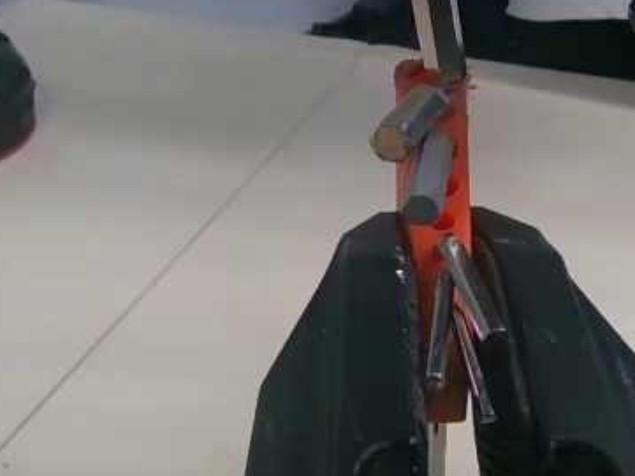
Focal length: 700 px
[request] Say the depth of the orange-red hex key holder at (440, 148). I need it in centimetres.
[reply] 8.5
[request] Is the spot at (324, 111) further away from the camera than the spot at (438, 144)? Return a boolean.
[reply] True
[request] Is it the spot at (278, 171) or the spot at (516, 369) that's farther from the camera?
[reply] spot at (278, 171)
[request] Estimate how far from the lens the spot at (426, 199) is. I need it in centimetres.
[reply] 7.7
[request] Estimate depth: the spot at (525, 371). I need it in centimetres.
[reply] 6.7
